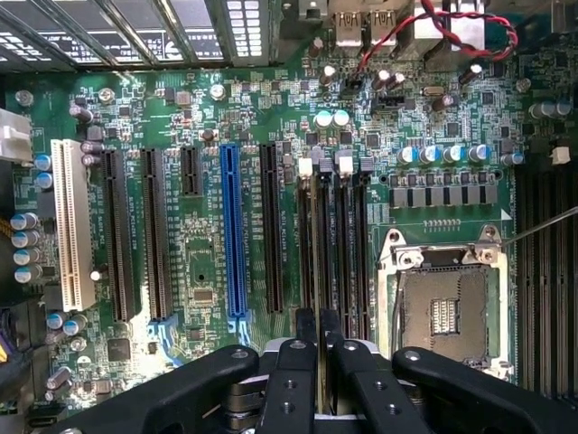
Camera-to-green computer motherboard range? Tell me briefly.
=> About 194 mm.
